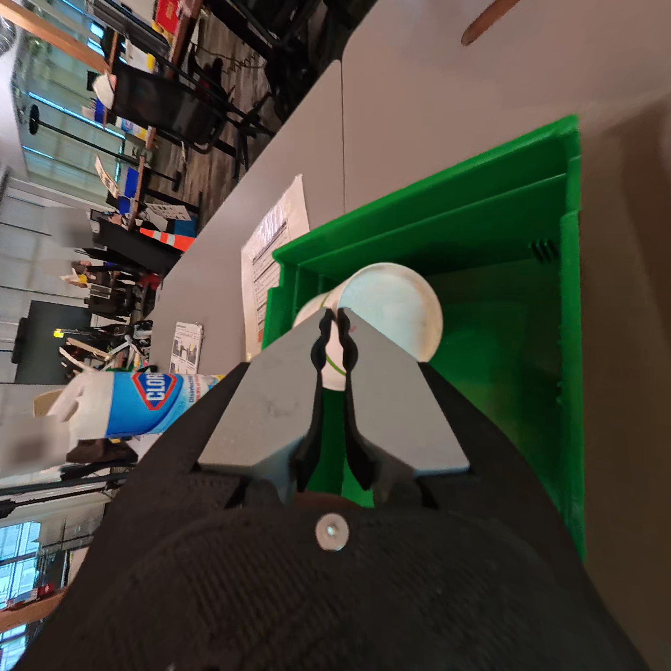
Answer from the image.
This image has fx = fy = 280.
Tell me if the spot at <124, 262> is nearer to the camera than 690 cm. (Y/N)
Y
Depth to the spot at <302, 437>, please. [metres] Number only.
0.07
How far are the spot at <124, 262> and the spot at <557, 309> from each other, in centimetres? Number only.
441
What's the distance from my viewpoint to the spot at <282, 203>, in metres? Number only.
0.47
